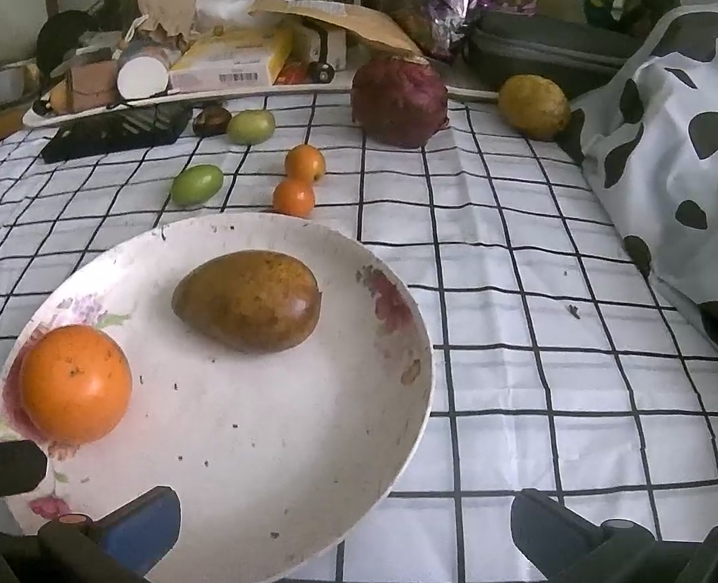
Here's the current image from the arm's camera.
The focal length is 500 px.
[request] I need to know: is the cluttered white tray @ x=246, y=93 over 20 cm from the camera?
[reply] Yes
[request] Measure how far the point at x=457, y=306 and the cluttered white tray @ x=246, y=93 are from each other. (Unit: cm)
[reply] ~32.2 cm
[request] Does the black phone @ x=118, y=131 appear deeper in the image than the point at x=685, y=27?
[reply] Yes
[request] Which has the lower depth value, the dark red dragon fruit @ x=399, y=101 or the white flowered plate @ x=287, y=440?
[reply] Looks like the white flowered plate.
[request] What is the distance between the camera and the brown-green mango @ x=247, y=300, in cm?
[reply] It's about 21.7 cm away.
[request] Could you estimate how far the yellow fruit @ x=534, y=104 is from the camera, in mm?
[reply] I'd estimate 387 mm.
